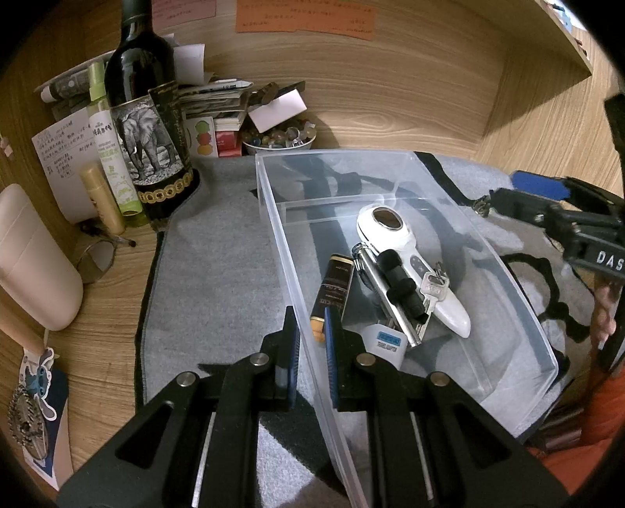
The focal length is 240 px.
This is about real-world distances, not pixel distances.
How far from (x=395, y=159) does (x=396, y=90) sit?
223mm

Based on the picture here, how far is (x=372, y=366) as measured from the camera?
7.4cm

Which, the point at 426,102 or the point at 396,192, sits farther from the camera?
the point at 426,102

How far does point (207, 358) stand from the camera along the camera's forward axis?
15.4 centimetres

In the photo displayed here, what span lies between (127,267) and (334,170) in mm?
246

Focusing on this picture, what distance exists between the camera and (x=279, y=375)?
0.073 metres

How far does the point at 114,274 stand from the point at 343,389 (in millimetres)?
267

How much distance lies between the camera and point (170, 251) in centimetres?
20.4

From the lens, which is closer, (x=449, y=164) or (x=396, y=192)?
(x=396, y=192)

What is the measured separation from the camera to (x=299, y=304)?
11.0 centimetres

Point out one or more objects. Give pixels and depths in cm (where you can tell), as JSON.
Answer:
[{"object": "pink case", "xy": [34, 261]}, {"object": "grey mat", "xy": [219, 258], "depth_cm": 21.2}, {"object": "white adapter", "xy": [384, 343], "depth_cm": 13.2}, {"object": "clear plastic bin", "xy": [273, 218]}, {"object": "dark lighter", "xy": [332, 289], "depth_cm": 18.5}, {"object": "black grip", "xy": [395, 289], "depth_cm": 17.6}]

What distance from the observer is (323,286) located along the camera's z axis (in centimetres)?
18.6

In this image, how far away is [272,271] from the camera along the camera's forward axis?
0.686 feet

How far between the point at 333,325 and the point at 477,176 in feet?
1.454

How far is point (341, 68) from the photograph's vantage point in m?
0.294

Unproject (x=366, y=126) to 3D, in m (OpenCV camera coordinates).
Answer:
(0.097, -0.228, 0.380)

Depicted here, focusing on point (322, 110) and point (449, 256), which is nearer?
point (449, 256)

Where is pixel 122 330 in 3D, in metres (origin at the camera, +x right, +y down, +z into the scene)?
(-0.176, 0.071, 0.163)
